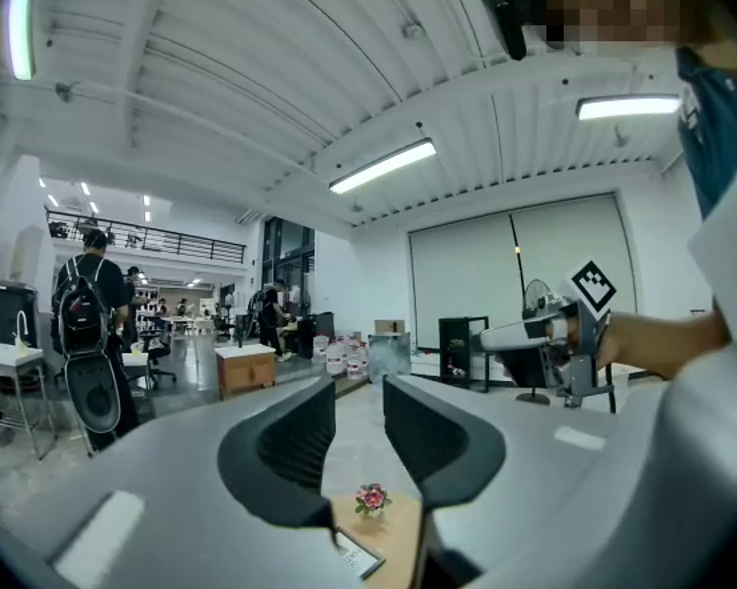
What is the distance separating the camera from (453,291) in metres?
3.13

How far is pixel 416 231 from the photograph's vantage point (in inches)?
136.26

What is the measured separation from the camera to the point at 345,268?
13.460 feet

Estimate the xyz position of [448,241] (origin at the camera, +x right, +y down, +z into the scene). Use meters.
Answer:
(1.347, -0.875, 3.174)

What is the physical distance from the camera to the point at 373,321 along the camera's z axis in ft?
12.20

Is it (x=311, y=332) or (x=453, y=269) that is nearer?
(x=453, y=269)

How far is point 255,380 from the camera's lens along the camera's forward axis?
1.92 m

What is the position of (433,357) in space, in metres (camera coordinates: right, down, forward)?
(1.085, 1.060, 3.199)

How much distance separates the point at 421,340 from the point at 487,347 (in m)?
3.39

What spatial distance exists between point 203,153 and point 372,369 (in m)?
3.62

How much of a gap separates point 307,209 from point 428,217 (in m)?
2.00

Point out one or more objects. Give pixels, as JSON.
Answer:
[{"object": "tabletop", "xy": [393, 551]}, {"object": "small flower", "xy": [369, 497]}]

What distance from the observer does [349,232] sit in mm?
3839

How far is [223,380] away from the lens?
1.75m

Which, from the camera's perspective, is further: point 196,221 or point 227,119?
point 196,221

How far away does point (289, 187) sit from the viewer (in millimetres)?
2103

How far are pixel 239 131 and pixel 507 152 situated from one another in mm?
2836

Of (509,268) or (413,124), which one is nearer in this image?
(413,124)
